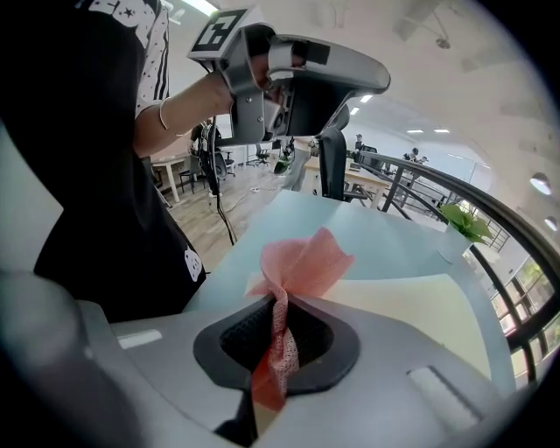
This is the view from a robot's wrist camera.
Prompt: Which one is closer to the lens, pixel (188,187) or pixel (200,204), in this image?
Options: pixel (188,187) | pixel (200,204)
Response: pixel (200,204)

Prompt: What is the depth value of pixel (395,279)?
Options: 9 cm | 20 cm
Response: 20 cm

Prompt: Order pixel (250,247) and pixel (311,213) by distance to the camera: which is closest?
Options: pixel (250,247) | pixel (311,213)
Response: pixel (250,247)

